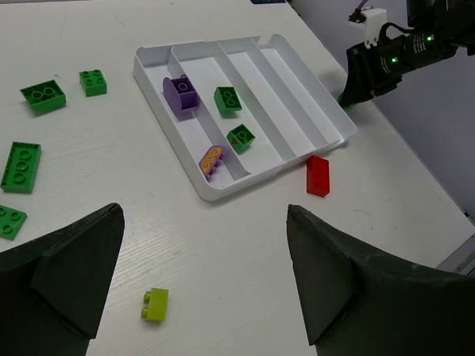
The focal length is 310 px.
### If x-coordinates increased from the right edge toward the left edge, would the yellow-green lego at (156, 298) have a lower x-coordinate than the green brick at (20, 172)?
yes

### If a sheet were pulled sideways across the picture so it covered the yellow-green lego at (156, 298) before the green brick at (20, 172), which side would it come from, right or left?
right

